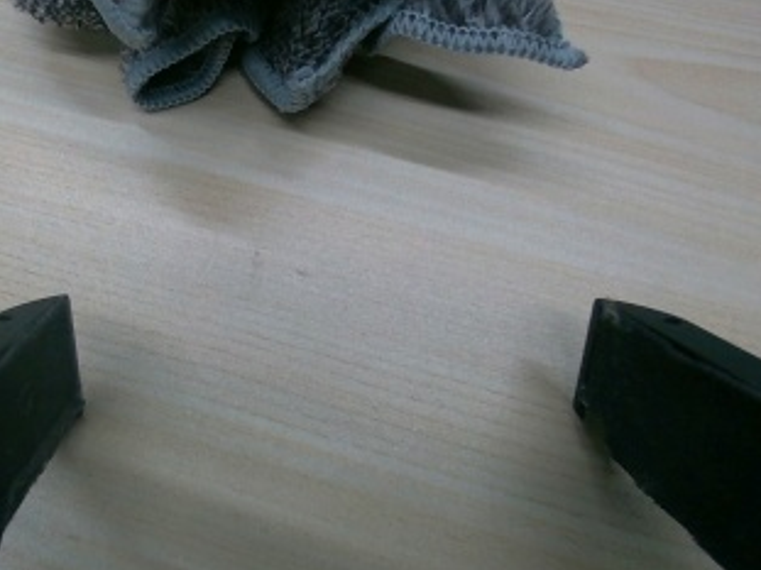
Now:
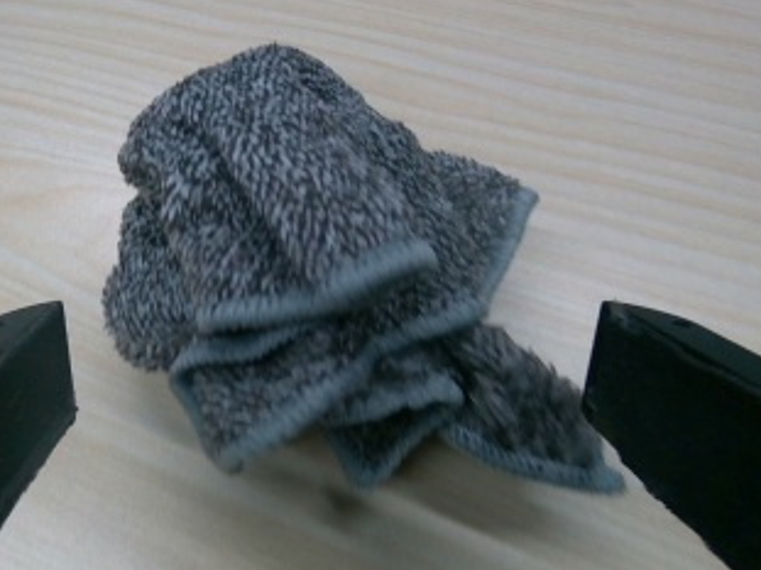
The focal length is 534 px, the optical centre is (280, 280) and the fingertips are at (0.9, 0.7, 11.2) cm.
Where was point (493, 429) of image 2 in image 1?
[441, 1]
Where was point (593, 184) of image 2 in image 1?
out of view
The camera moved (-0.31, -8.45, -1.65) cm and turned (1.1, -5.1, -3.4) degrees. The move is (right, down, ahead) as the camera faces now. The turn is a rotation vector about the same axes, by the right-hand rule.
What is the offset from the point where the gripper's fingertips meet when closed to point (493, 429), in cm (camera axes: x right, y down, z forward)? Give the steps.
Match in image 1: (441, 1)
Lens distortion: small
Corrected for the turn = (441, 1) rotated by (-1.1, 5.1, 3.4) degrees = (509, 17)
Shift in y = 17 - 429 = -412 px
Pixels from centre = 17 - 280 = -263 px
Depth = (focal length * move down - pixels from centre * move ahead) / shift = (534 * (-8.45) - (-263) * (-1.65)) / (-412) = (-4512.3 - 433.95) / (-412) = -4946.25 / (-412) = 12.0 cm
Right of the camera = (x - centre x) * depth / focal length = (493 - 280) * 12.0 / 534 = 4.8 cm
Down from the camera = (y - centre y) * depth / focal length = (429 - 280) * 12.0 / 534 = 3.3 cm
Offset = (right, down, depth) - fingertips = (4.8, 3.3, 12.0) - (0.9, 0.7, 11.2) = (3.9, 2.6, 0.8) cm
Between the fingers? no
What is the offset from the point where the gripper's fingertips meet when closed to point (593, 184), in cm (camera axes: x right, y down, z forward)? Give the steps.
Match in image 1: out of view, so can't triangulate
Estimated depth ~ 18.2 cm
Right of the camera = (x - centre x) * depth / focal length = (593 - 280) * 18.2 / 534 = 10.7 cm
Down from the camera = (y - centre y) * depth / focal length = (184 - 280) * 18.2 / 534 = -3.3 cm
Offset = (right, down, depth) - fingertips = (10.7, -3.3, 18.2) - (0.9, 0.7, 11.2) = (9.8, -4.0, 7.0) cm
Between the fingers? no
